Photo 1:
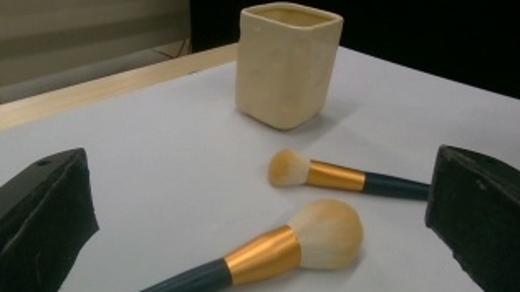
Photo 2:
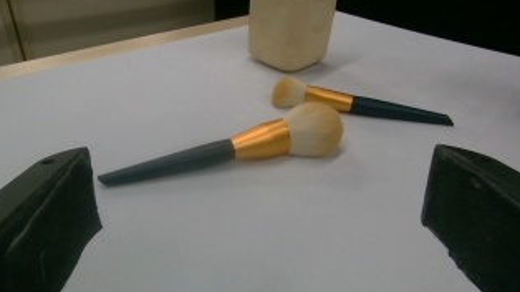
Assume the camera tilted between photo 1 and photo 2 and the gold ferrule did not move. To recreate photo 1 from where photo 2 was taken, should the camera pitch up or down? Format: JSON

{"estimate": "up"}

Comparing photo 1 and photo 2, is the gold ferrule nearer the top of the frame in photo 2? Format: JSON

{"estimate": "yes"}

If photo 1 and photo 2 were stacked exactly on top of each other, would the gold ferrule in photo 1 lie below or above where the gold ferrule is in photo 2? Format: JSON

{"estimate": "below"}

